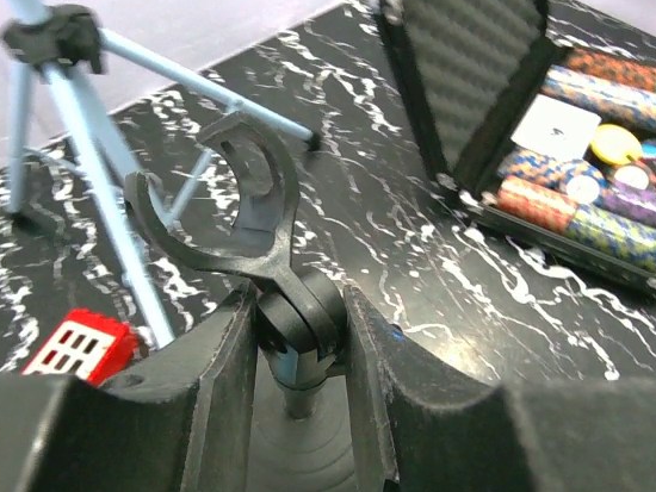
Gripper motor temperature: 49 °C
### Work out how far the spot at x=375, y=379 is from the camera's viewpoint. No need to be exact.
Somewhere near 8cm.

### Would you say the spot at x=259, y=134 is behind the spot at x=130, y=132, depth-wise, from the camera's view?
no

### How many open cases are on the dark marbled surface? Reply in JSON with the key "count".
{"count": 1}

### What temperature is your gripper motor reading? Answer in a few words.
49 °C

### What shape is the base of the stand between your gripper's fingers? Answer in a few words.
Round, like a disc

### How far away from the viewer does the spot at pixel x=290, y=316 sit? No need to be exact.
Close to 12cm.

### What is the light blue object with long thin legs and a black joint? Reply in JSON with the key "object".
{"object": "tripod"}

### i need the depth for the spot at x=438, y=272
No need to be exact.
Depth: 47cm.

